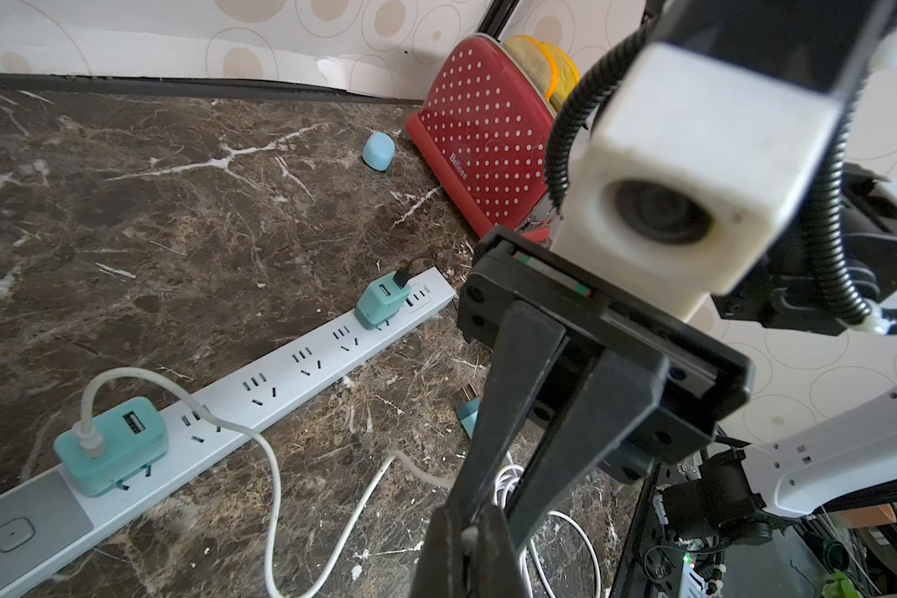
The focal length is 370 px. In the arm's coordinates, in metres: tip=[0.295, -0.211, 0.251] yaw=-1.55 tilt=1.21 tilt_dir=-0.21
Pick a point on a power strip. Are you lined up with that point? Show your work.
Power strip: at (258, 393)
Where the gripper would land if it went straight down: (283, 594)
Error right in the picture ≈ -0.057 m
Error up in the picture ≈ 0.113 m
Picture right, in the arm's axes = (cos(yaw), sin(yaw)) = (cos(-1.55), sin(-1.55)) = (0.021, -1.000)
Picture up, in the arm's axes = (-sin(yaw), cos(yaw)) = (1.000, 0.021)
Move = error right × picture right + error up × picture up = -0.057 × (0.021, -1.000) + 0.113 × (1.000, 0.021) = (0.112, 0.059) m
New position = tip + move = (0.295, -0.211) + (0.112, 0.059) = (0.407, -0.152) m
Distance to move = √(0.112² + 0.059²) = 0.127 m
Lined up (within 0.02 m)? 0.127 ≥ 0.02, so no
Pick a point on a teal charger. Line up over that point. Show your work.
Teal charger: at (133, 428)
Where the gripper would land if it went straight down: (283, 594)
Error right in the picture ≈ -0.108 m
Error up in the picture ≈ 0.060 m
Picture right, in the arm's axes = (cos(yaw), sin(yaw)) = (cos(-1.55), sin(-1.55)) = (0.021, -1.000)
Picture up, in the arm's axes = (-sin(yaw), cos(yaw)) = (1.000, 0.021)
Move = error right × picture right + error up × picture up = -0.108 × (0.021, -1.000) + 0.060 × (1.000, 0.021) = (0.058, 0.109) m
New position = tip + move = (0.295, -0.211) + (0.058, 0.109) = (0.353, -0.102) m
Distance to move = √(0.058² + 0.109²) = 0.123 m
Already lined up (within 0.02 m)? 0.123 ≥ 0.02, so no
